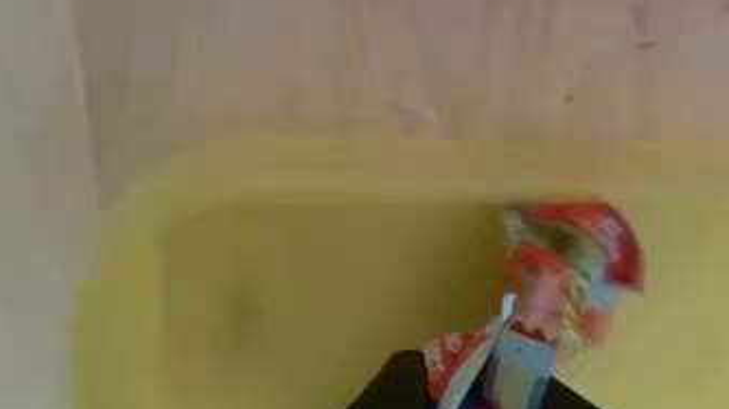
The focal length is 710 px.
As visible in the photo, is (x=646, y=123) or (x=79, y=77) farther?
(x=646, y=123)

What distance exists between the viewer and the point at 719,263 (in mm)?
155

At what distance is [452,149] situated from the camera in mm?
144

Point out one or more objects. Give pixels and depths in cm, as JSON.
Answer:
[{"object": "orange-red bar", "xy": [495, 405], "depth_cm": 8.4}]

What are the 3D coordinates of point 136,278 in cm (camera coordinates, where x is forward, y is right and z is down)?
(13.7, -4.4, 1.5)

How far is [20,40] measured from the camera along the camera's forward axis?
0.397 ft

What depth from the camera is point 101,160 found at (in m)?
0.13

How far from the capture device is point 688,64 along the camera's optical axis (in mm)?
146

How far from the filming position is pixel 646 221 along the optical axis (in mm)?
151

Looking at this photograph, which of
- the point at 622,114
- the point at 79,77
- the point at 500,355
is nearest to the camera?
the point at 500,355

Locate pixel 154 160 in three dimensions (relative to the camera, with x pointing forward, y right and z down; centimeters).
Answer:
(13.3, -3.9, -0.8)

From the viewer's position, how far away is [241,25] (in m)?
0.13

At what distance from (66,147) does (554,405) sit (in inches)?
3.72

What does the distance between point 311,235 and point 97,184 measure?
40mm

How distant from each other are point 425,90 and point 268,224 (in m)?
0.04

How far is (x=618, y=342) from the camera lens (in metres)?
0.15

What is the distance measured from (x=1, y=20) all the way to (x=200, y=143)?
3.7cm
